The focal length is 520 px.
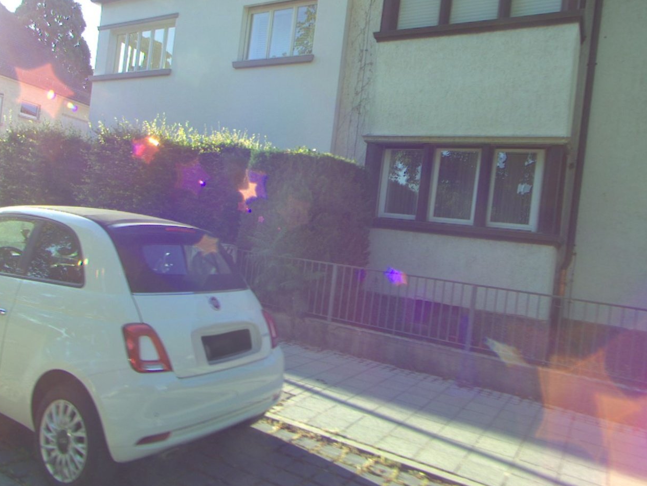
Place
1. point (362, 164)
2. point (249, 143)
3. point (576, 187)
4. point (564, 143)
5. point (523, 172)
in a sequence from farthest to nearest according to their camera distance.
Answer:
point (362, 164) > point (249, 143) > point (523, 172) > point (576, 187) > point (564, 143)

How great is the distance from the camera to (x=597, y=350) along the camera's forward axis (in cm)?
799

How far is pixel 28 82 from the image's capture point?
2442cm

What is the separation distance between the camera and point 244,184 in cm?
890

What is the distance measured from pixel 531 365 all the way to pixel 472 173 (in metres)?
3.75

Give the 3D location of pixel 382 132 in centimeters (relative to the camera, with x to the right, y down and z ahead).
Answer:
(100, -183, 892)

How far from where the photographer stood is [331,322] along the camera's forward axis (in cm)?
698

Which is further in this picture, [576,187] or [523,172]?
[523,172]

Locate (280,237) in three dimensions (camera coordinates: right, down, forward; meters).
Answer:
(-0.62, -0.08, 7.37)

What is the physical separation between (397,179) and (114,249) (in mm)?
7403

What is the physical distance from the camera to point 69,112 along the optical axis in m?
27.1

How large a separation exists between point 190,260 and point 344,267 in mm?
4600

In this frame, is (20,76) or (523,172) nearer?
(523,172)

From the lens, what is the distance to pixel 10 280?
327 cm

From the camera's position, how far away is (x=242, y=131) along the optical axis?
11236 mm

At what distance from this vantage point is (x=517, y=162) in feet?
28.8

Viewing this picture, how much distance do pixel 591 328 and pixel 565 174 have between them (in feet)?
7.55

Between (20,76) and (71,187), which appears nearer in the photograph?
(71,187)

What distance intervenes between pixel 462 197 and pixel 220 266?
6.45m

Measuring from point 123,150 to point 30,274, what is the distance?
6454 mm

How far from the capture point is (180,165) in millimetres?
9585

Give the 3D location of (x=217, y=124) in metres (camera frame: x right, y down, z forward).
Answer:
(-2.41, -2.58, 11.57)

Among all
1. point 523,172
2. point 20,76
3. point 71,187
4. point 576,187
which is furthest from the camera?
point 20,76
